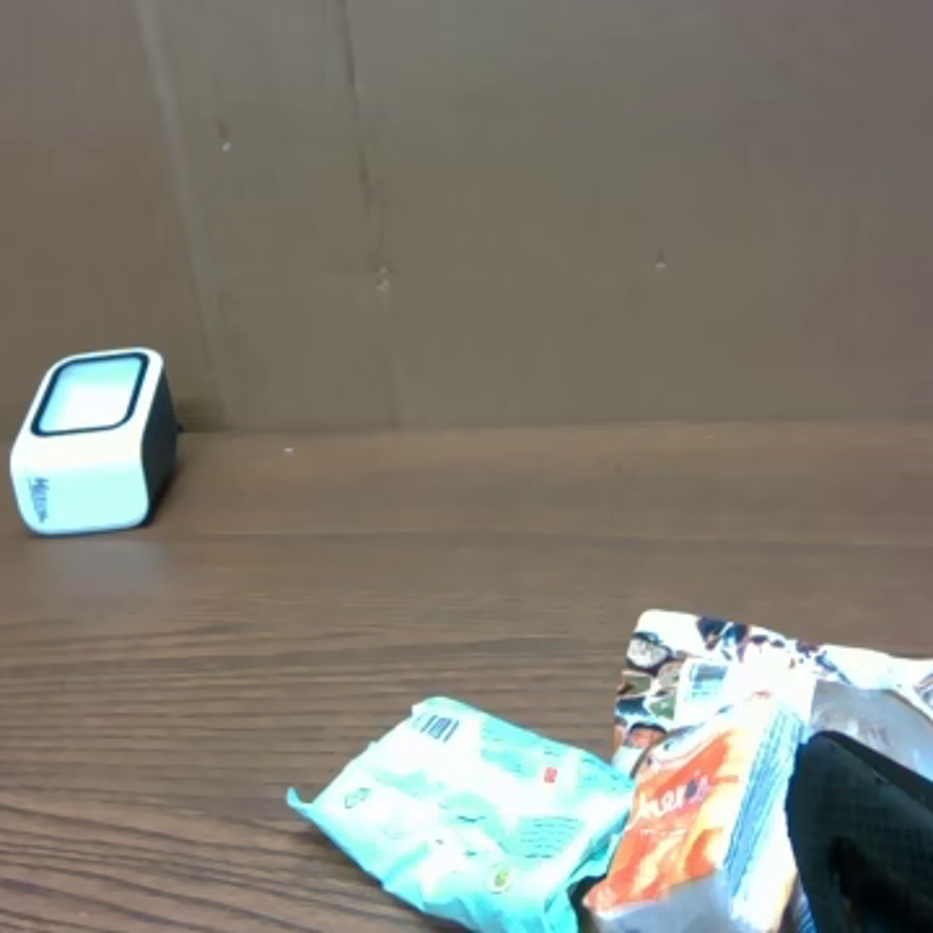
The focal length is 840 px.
the packet located at (475, 812) camera depth (cm): 28.7
jaw alignment to the packet located at (475, 812) (cm; count left and down as positive): (-2.9, +15.7)
